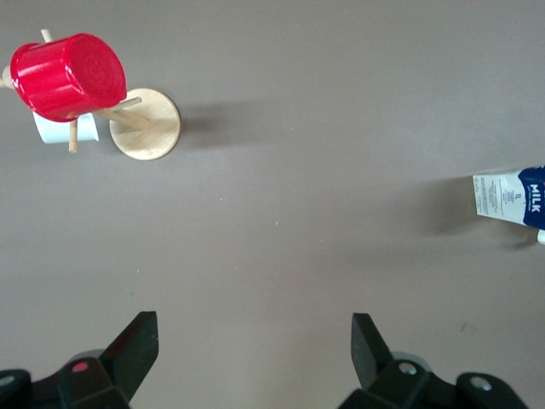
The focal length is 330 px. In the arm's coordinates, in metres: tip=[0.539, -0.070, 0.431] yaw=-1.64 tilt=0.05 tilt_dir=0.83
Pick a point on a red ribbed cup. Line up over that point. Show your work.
Red ribbed cup: at (68, 75)
Spot straight below the gripper: (279, 228)
Error right in the image ≈ -0.171 m
Error up in the image ≈ 0.175 m
Image right, in the arm's axes = (cos(yaw), sin(yaw)) = (cos(-1.64), sin(-1.64)) = (-0.069, -0.998)
Image up, in the arm's axes = (-sin(yaw), cos(yaw)) = (0.998, -0.069)
Move = error right × image right + error up × image up = -0.171 × (-0.069, -0.998) + 0.175 × (0.998, -0.069) = (0.186, 0.159) m
Goal = tip + move = (0.539, -0.070) + (0.186, 0.159) = (0.725, 0.089) m
Length of the move = √(0.186² + 0.159²) = 0.245 m
Lined up to begin with (within 0.02 m)? 0.245 ≥ 0.02, so no
